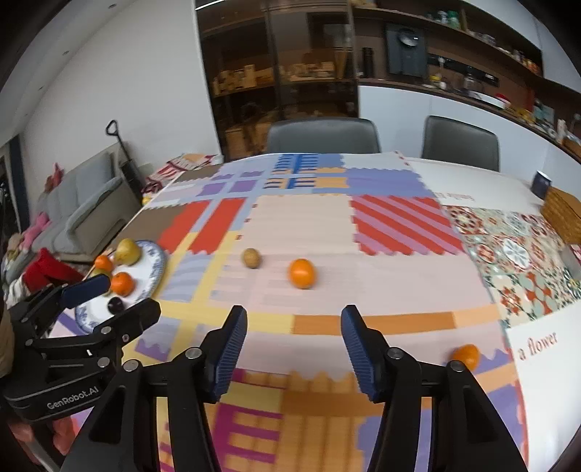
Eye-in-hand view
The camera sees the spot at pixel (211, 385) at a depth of 65 mm.
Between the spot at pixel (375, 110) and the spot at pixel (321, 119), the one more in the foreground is the spot at pixel (321, 119).
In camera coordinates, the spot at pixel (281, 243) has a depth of 341 mm.
